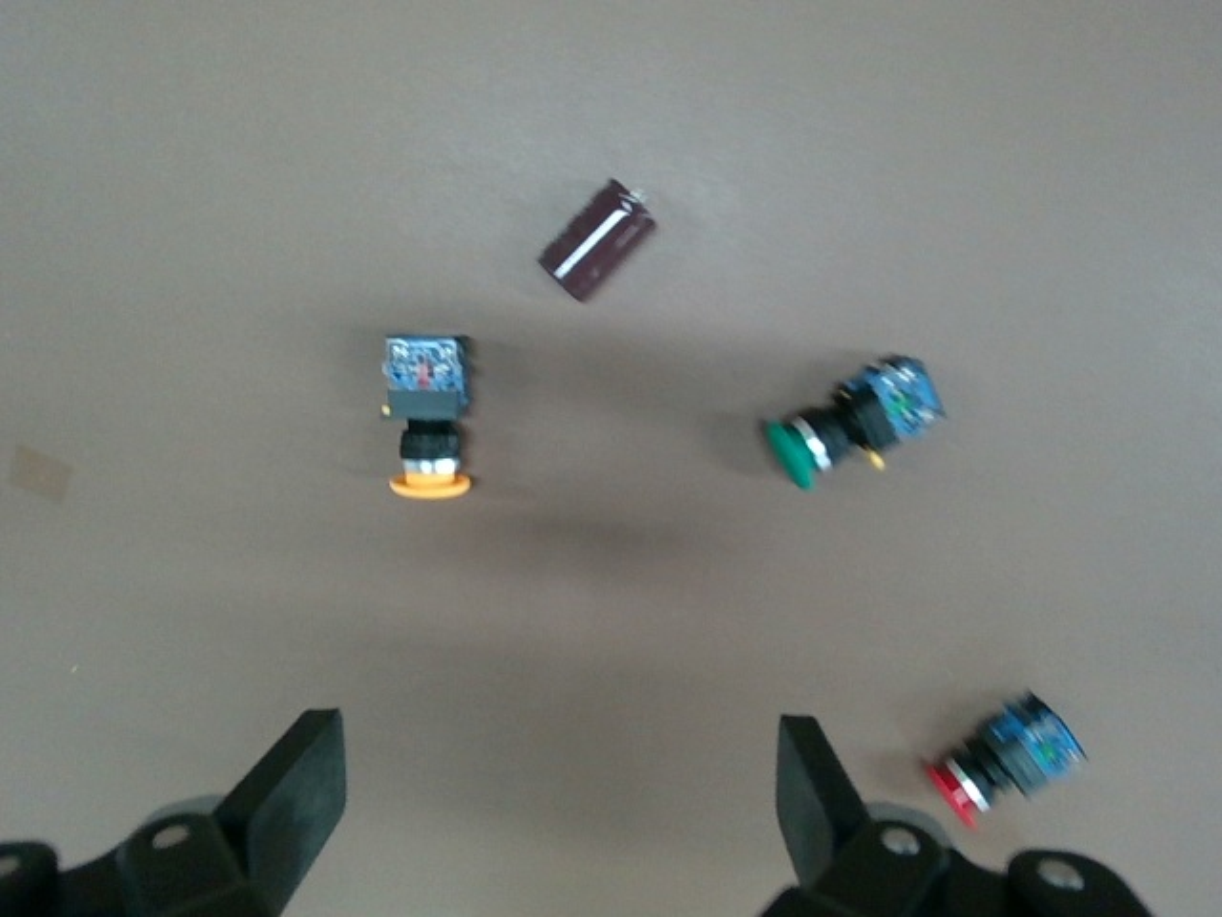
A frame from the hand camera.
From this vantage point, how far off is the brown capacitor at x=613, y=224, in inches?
13.1 in
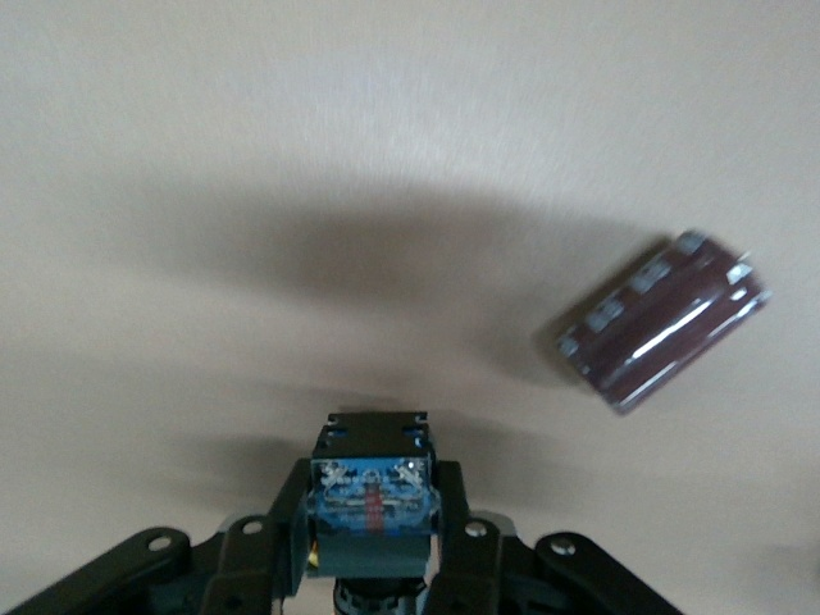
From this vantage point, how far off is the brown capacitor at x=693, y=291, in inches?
5.2 in
